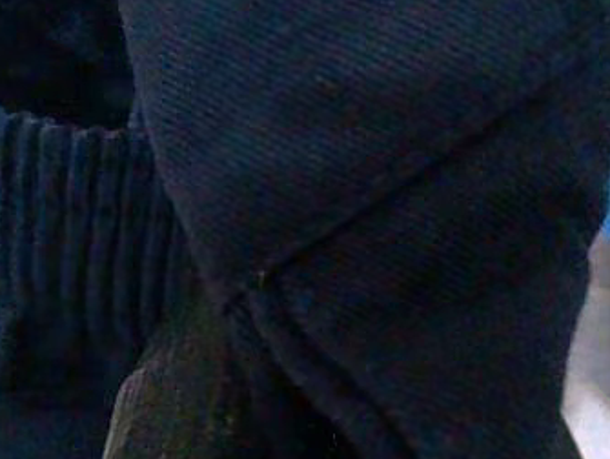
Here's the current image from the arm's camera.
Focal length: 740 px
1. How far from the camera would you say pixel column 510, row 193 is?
58 mm.
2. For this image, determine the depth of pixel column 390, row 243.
57 mm.
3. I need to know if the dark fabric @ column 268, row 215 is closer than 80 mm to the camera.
Yes.
